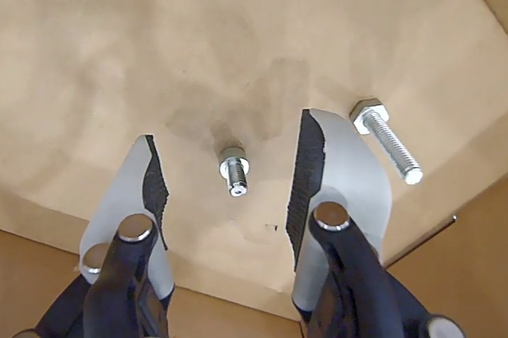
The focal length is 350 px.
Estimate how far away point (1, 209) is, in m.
0.152
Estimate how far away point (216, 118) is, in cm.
14.0
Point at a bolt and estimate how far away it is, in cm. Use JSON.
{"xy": [233, 170], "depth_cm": 14.0}
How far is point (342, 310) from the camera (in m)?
0.071
